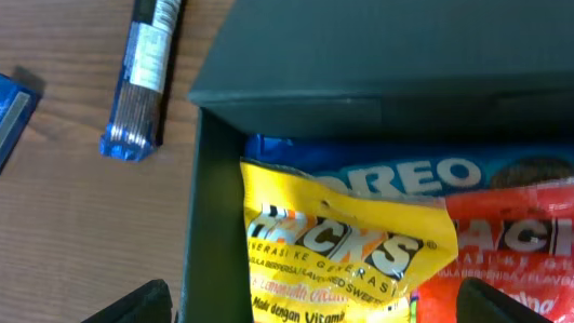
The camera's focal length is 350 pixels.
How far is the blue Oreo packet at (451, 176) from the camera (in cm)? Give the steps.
Physical size ≈ 2.2 cm
Edges: (451, 145), (451, 194)
Size in the image = 194 - 145 = 49 px
Distance from the camera = focal length × physical size / size in the image = 350 × 2.2 / 49 = 15.7 cm
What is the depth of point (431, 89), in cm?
12.5
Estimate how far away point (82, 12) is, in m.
0.281
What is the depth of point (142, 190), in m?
0.244
